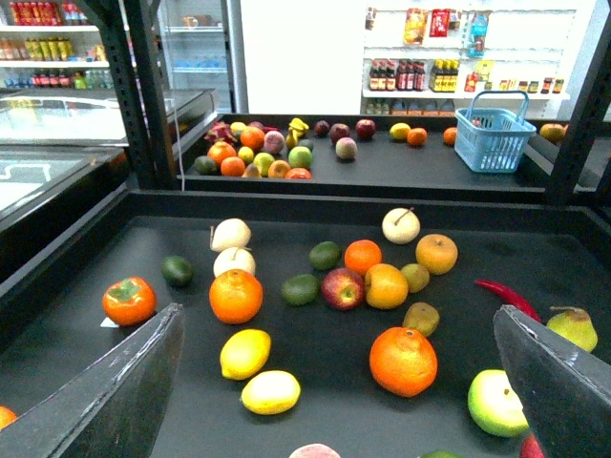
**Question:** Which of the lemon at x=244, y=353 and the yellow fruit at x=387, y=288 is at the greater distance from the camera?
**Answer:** the yellow fruit

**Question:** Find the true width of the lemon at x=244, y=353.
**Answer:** 7.6 cm

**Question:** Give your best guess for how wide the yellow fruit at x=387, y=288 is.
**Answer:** 8.0 cm

